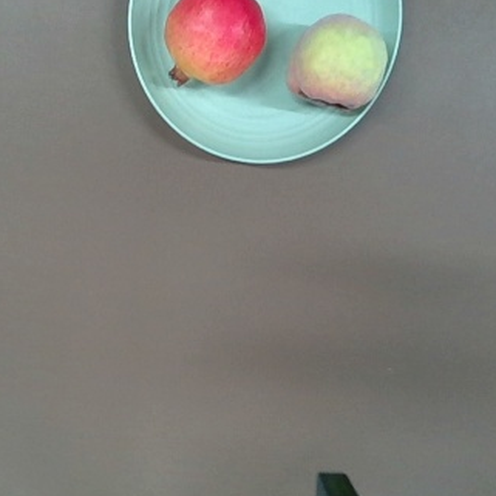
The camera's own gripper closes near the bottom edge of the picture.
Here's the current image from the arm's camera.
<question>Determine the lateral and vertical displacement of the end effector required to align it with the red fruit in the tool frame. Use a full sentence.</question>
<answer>Aiming the tool tip at the red fruit without moving forward requires 38 mm to the right and 206 mm up.</answer>
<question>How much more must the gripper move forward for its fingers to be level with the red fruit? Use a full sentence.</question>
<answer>In the gripper's forward direction, the gap from the tips to the red fruit measures 307 mm.</answer>
